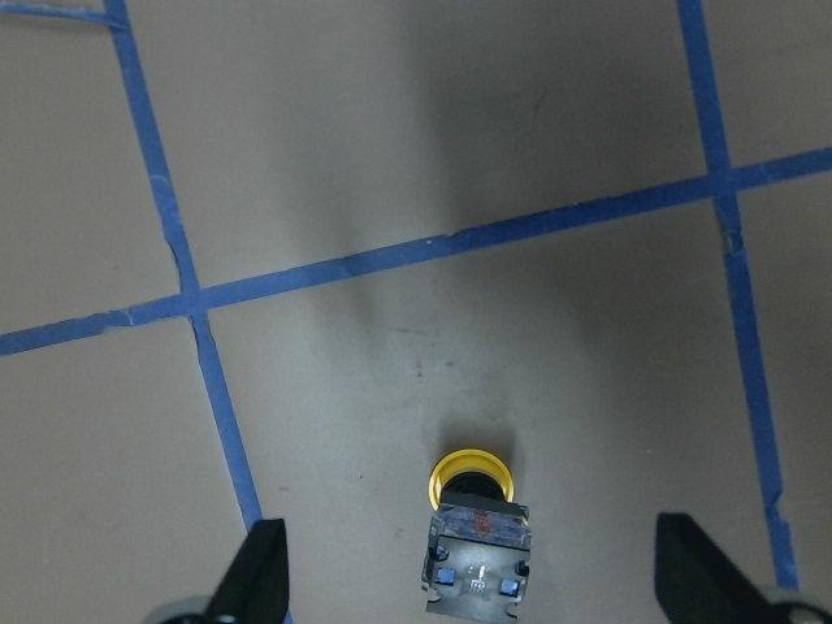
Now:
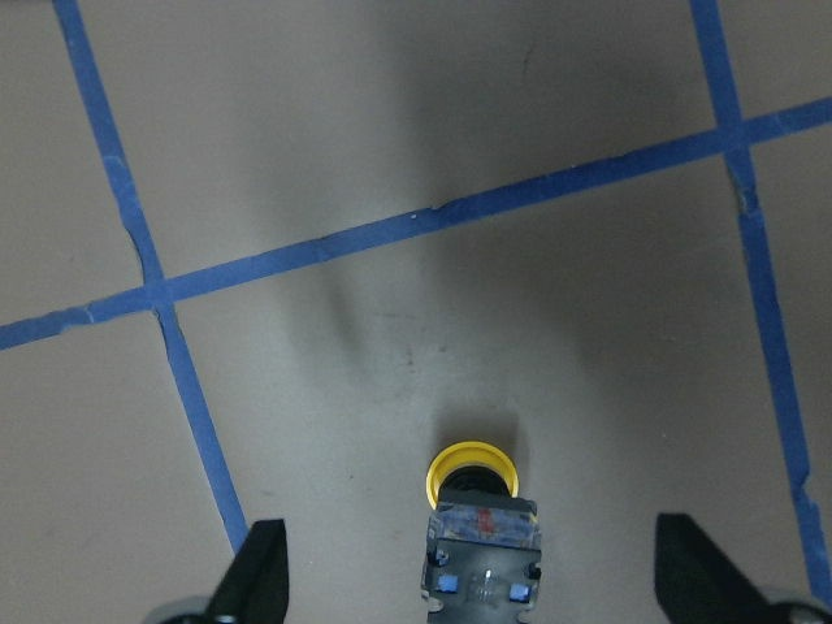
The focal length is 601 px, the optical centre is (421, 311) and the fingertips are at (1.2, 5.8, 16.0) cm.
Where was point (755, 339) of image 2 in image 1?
[736, 368]
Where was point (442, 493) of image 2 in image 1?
[444, 495]
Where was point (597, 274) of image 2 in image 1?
[594, 301]
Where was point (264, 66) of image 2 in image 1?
[302, 101]
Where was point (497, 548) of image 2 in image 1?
[491, 546]
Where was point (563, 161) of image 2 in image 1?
[566, 199]
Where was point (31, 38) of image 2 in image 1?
[89, 65]
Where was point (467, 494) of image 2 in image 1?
[466, 497]
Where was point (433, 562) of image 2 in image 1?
[434, 556]
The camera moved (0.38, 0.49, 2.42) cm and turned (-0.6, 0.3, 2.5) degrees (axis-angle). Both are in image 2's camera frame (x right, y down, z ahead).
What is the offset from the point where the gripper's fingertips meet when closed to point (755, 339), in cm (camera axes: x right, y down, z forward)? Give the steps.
In image 1: (736, 368)
Lens distortion: small
Without the rotation = (736, 368) rotated by (0.6, -0.3, -2.5) degrees = (734, 348)
Shift in x = 734 − 755 = -21 px
Pixels from centre = 734 − 421 = 313 px
Depth = (focal length × move right − pixels from centre × move ahead) ÷ shift = (601 × 0.38 − 313 × 2.42) ÷ (-21) = (228.38 − 757.46) ÷ (-21) = -529.08 ÷ (-21) = 25.2 cm
Right of the camera = (x − centre x) × depth ÷ focal length = (755 − 421) × 25.2 ÷ 601 = 14.0 cm
Down from the camera = (y − centre y) × depth ÷ focal length = (339 − 311) × 25.2 ÷ 601 = 1.2 cm
From the fingertips = (right, down, depth) − fingertips = (14.0, 1.2, 25.2) − (1.2, 5.8, 16.0) = (12.8, -4.6, 9.2) cm
Between the fingers? no
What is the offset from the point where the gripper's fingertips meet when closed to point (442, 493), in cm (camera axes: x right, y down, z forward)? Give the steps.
In image 1: (444, 495)
Lens distortion: small
Without the rotation = (444, 495) rotated by (0.6, -0.3, -2.5) degrees = (449, 487)
Shift in x = 449 − 442 = 7 px, too small to triangulate
Depth by eye ≈ 21.2 cm
Right of the camera = (x − centre x) × depth ÷ focal length = (442 − 421) × 21.2 ÷ 601 = 0.7 cm
Down from the camera = (y − centre y) × depth ÷ focal length = (493 − 311) × 21.2 ÷ 601 = 6.4 cm
From the fingertips = (right, down, depth) − fingertips = (0.7, 6.4, 21.2) − (1.2, 5.8, 16.0) = (-0.5, 0.6, 5.2) cm
Between the fingers? no
